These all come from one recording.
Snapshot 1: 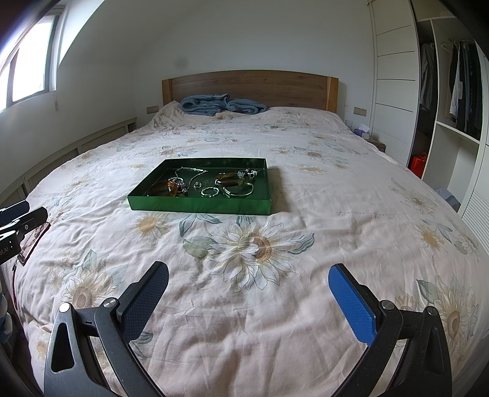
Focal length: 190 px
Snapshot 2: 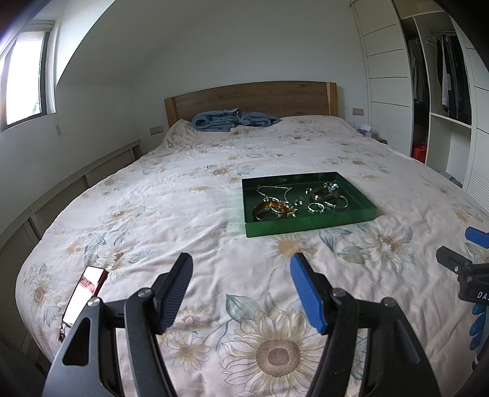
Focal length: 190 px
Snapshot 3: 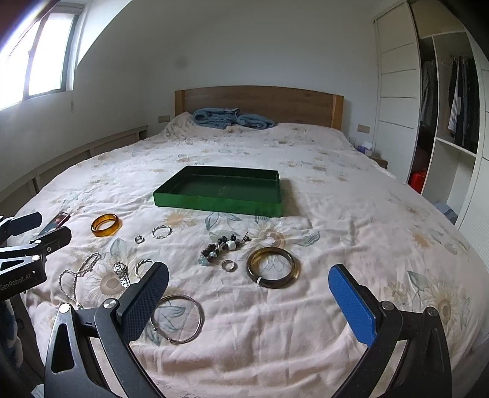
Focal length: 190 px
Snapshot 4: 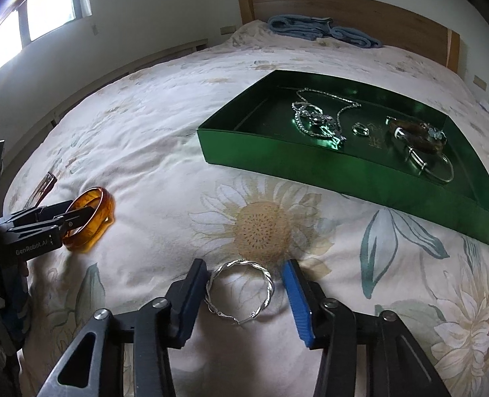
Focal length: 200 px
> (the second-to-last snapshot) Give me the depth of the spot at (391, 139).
1.45 m
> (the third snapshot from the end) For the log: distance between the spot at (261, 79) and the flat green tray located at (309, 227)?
1.84 m
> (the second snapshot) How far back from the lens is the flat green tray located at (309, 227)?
0.35 m
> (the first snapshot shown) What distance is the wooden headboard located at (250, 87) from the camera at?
1.59 m
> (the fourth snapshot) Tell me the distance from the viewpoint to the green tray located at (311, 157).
0.13 m
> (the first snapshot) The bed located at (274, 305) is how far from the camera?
0.20 m
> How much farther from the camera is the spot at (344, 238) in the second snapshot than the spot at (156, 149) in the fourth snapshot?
0.11 m
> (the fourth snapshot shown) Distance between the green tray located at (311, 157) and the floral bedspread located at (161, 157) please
0.15 m
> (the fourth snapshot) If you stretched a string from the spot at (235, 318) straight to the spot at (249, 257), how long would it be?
0.04 m
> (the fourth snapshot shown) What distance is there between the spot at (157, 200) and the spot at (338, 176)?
0.14 m
